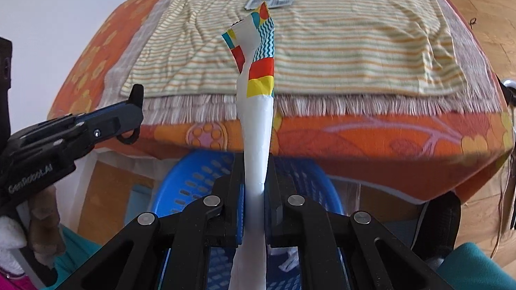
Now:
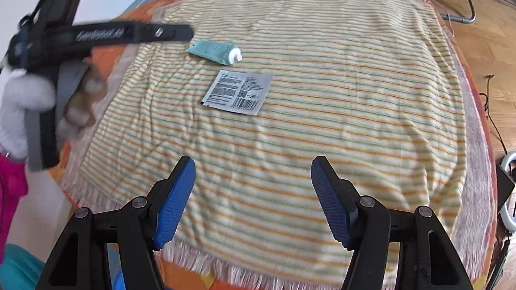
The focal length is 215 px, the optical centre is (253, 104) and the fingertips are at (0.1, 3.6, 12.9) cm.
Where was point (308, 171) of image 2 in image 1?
[337, 26]
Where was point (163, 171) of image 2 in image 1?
[220, 51]
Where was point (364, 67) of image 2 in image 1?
out of view
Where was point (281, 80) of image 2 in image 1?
out of view
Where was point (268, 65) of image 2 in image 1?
out of view
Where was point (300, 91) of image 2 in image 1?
out of view
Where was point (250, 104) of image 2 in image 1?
[284, 2]
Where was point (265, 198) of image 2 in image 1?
[311, 43]
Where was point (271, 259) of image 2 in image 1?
[329, 82]
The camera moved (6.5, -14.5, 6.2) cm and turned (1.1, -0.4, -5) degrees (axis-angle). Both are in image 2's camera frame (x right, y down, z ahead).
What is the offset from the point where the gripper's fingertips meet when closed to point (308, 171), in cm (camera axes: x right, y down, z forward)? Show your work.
In image 1: (337, 26)
Lens distortion: too large to triangulate
Depth: about 18.3 cm
Right of the camera: about 5.0 cm
Down from the camera: about 6.1 cm
From the fingertips = (right, down, depth) - fingertips = (5.0, 6.1, 18.3) - (0.1, 3.6, 12.9) = (4.9, 2.5, 5.4) cm
Is that point where the fingertips would close? no
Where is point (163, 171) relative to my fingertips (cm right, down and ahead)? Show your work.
In image 1: (220, 51)
Lens distortion: too large to triangulate
Depth: about 22.0 cm
Right of the camera: about -10.2 cm
Down from the camera: about 7.7 cm
From the fingertips = (right, down, depth) - fingertips = (-10.2, 7.7, 22.0) - (0.1, 3.6, 12.9) = (-10.3, 4.1, 9.1) cm
Is that point where the fingertips would close? no
